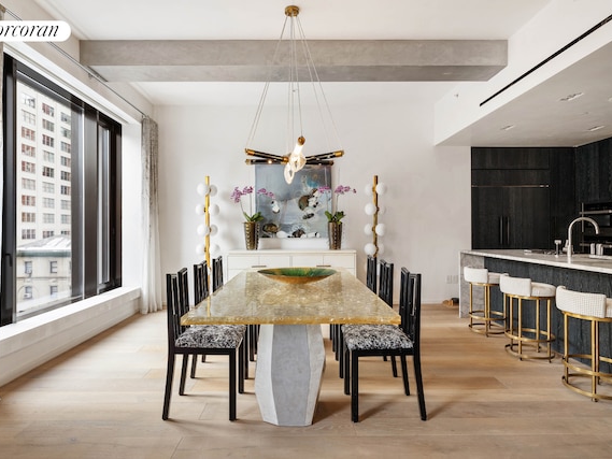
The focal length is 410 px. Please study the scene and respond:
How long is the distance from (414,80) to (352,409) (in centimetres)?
341

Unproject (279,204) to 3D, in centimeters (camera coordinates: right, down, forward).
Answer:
(-40, -37, 606)

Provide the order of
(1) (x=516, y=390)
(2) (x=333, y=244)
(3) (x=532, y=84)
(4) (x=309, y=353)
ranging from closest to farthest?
(4) (x=309, y=353) < (1) (x=516, y=390) < (3) (x=532, y=84) < (2) (x=333, y=244)

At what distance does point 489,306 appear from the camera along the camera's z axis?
492cm

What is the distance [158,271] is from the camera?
582cm

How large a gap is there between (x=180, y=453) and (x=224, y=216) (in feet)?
13.9

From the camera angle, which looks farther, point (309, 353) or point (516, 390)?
point (516, 390)

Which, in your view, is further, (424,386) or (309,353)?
(424,386)

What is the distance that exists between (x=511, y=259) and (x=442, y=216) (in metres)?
1.85

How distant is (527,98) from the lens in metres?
3.96

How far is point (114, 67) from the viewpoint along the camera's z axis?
3.94 m

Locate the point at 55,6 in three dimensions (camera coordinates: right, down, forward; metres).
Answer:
(-2.08, -1.85, 3.38)

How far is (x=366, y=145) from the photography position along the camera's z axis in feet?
20.2

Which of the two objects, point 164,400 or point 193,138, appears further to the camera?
point 193,138

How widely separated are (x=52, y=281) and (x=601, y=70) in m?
5.32

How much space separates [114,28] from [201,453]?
3605 millimetres

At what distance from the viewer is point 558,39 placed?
129 inches

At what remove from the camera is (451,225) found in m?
6.28

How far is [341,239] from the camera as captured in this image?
19.7 ft

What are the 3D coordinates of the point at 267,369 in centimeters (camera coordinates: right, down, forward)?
(-23, 82, 239)

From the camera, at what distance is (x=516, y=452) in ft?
7.10

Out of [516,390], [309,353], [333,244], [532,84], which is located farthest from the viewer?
[333,244]

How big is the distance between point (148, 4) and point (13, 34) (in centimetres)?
177
